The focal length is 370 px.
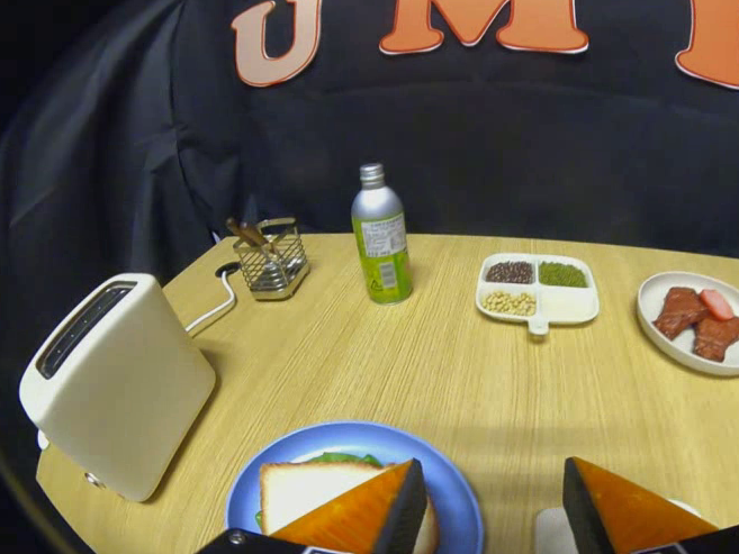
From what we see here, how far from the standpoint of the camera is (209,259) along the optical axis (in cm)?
74.0

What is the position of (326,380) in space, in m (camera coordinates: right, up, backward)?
(-0.051, -0.123, -0.382)

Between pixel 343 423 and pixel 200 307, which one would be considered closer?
pixel 343 423

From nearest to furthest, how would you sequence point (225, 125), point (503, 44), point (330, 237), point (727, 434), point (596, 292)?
point (727, 434) < point (596, 292) < point (503, 44) < point (330, 237) < point (225, 125)

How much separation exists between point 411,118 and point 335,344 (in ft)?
1.584

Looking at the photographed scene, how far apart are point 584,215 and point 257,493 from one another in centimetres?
68.6

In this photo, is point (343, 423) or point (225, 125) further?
point (225, 125)

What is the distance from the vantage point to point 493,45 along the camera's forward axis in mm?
487

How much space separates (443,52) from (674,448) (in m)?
0.731

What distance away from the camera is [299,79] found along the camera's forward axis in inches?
26.91

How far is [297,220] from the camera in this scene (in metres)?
0.907

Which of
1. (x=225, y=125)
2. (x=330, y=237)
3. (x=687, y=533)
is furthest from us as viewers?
(x=225, y=125)

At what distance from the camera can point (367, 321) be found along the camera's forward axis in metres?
0.465

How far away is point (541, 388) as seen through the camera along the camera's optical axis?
1.033 ft

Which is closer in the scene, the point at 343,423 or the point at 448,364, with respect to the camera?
the point at 343,423

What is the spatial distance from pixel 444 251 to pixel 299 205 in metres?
0.431

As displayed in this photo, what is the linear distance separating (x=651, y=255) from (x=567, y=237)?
17.0 cm

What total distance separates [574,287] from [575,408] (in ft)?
0.702

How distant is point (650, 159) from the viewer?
1.554 feet

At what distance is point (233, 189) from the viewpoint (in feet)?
3.191

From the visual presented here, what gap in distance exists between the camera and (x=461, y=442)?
0.922ft

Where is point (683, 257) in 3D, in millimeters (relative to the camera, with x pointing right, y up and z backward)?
(540, 58, -478)

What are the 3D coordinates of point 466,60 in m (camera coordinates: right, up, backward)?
(0.123, 0.438, -0.524)
